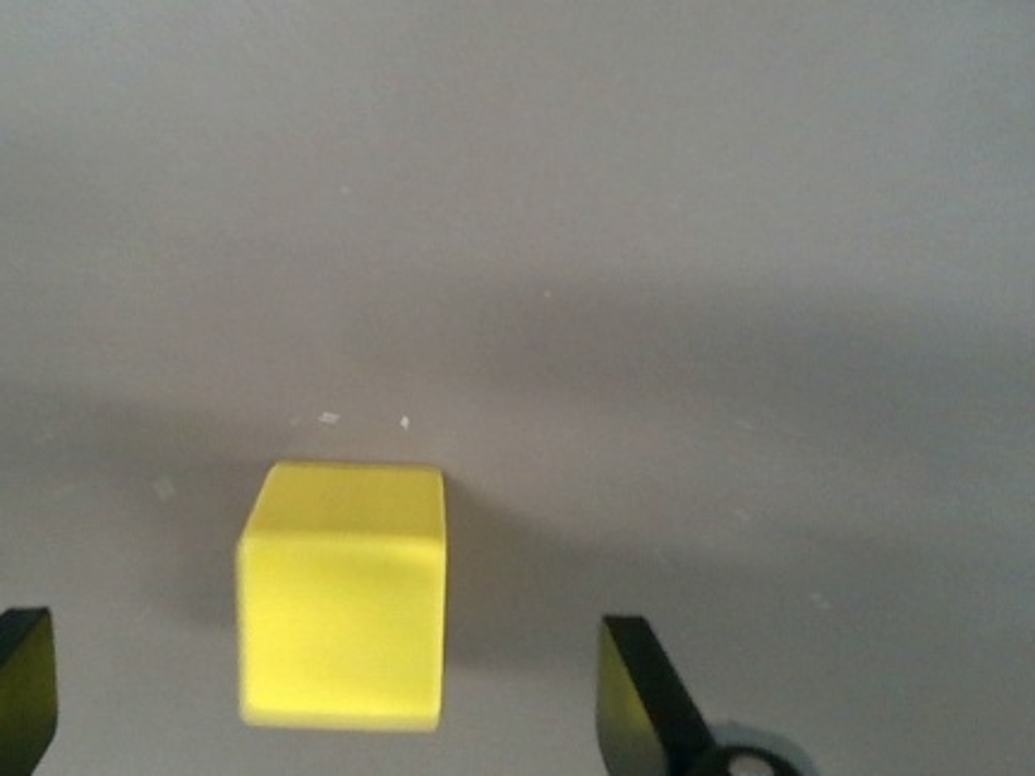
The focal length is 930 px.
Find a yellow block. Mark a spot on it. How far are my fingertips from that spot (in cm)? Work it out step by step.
Where the fingertips would meet: at (335, 638), depth ≈ 16.4 cm
Yellow block: at (341, 595), depth ≈ 22.8 cm
Forward = object depth − fingertip depth = 22.8 − 16.4 = 6.4 cm
Right of the fingertips ≈ -0.3 cm
Down from the fingertips ≈ 1.3 cm
Distance = √(forward² + right² + down²) = √(6.4² + (-0.3)² + 1.3²) = 6.5 cm
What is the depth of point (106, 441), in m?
0.27
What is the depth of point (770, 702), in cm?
27.8
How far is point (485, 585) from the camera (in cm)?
27.6
